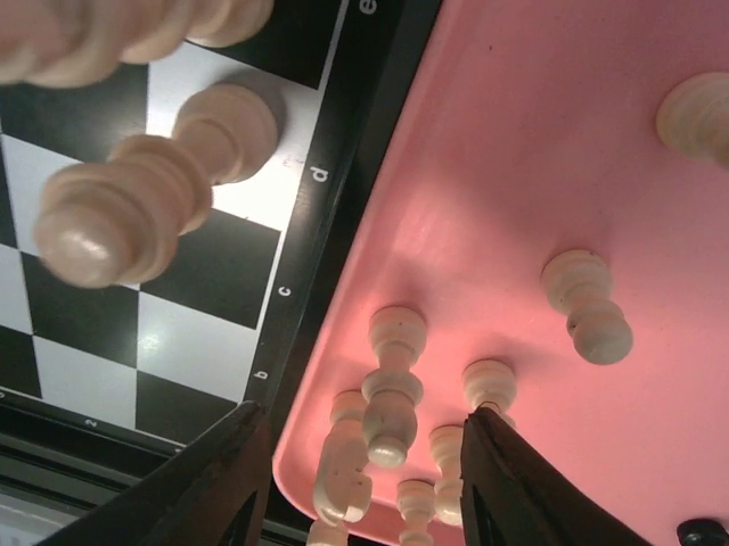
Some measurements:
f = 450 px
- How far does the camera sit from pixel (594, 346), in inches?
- Around 3.6 in.
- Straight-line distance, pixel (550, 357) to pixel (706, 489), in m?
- Around 0.083 m.
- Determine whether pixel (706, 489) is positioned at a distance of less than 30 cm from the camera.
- yes
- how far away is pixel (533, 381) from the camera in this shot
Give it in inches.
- Depth: 5.3 in.
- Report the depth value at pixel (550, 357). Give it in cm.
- Around 12.8 cm.
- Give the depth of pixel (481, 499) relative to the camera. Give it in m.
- Estimated at 0.083 m.
